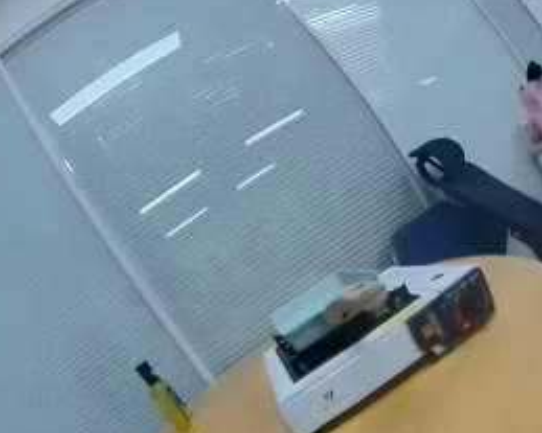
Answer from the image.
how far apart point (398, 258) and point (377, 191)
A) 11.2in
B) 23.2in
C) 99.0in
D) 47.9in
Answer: A
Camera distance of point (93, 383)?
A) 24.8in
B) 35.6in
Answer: B
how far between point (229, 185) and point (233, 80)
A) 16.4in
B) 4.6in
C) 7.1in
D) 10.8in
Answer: A
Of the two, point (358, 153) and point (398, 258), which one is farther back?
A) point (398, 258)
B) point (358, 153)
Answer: B
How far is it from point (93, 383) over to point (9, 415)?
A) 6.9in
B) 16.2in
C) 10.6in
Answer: B
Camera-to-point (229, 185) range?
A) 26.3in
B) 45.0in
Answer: B
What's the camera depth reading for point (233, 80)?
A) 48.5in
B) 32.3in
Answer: A
